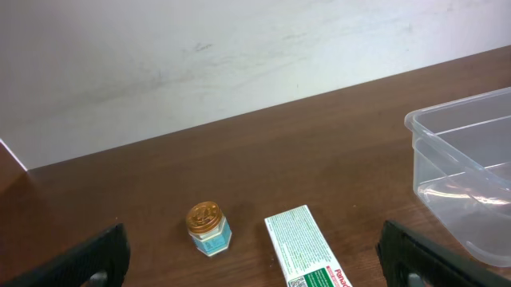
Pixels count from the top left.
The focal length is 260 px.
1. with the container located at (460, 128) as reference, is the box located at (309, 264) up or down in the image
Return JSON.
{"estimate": "down"}
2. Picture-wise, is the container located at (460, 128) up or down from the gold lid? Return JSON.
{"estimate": "up"}
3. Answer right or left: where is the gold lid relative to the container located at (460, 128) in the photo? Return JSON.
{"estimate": "left"}
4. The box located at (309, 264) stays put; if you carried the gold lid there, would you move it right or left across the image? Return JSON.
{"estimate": "right"}
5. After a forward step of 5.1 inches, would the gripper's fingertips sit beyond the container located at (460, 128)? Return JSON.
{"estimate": false}
